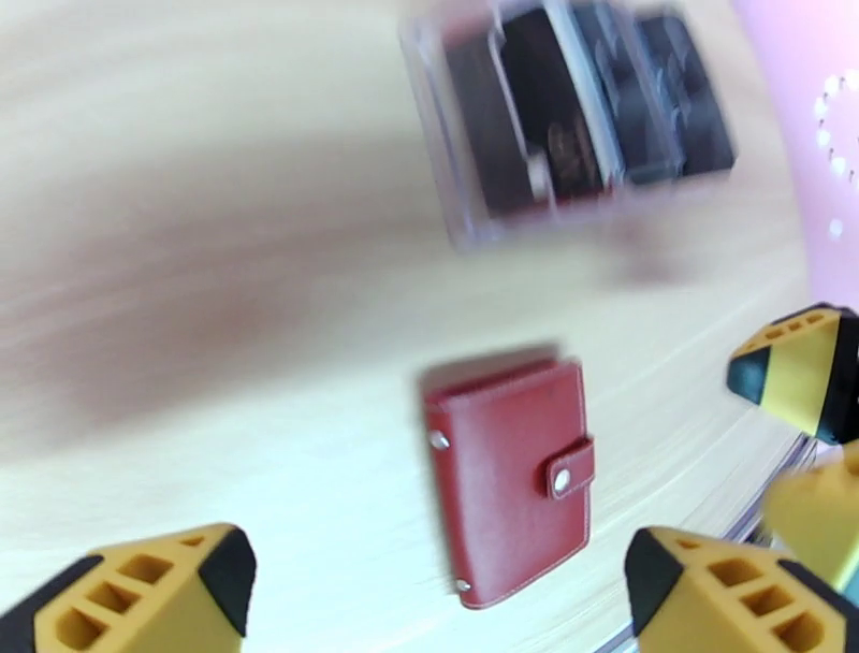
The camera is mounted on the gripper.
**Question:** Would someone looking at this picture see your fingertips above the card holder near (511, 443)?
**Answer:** nope

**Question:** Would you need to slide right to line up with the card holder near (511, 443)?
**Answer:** yep

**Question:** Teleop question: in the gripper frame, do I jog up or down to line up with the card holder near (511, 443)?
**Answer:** down

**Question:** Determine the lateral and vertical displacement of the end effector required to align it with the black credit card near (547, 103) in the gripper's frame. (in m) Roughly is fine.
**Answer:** right: 0.04 / up: 0.09

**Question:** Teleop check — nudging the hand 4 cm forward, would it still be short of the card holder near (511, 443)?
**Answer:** yep

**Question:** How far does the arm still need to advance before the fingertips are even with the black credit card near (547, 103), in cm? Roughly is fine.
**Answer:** 11

